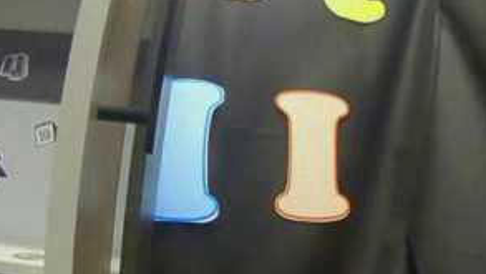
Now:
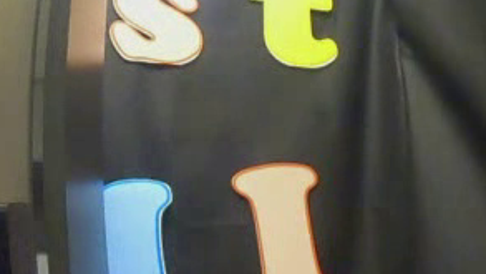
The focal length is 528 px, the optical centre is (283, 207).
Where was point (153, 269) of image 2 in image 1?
[197, 156]
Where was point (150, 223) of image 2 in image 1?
[202, 117]
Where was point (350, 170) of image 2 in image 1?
[380, 113]
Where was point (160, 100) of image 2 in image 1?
[227, 24]
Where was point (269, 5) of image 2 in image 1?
out of view
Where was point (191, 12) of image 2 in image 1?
out of view
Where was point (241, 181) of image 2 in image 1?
[283, 100]
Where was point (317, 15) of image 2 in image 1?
out of view
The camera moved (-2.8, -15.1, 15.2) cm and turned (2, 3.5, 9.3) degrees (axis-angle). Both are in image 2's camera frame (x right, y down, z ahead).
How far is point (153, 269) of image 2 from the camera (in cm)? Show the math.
Match in image 1: (197, 156)
Lens distortion: too large to triangulate
Estimated depth ~ 78.4 cm
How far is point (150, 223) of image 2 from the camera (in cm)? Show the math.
Match in image 1: (202, 117)
Lens distortion: too large to triangulate
Estimated depth ~ 79.1 cm
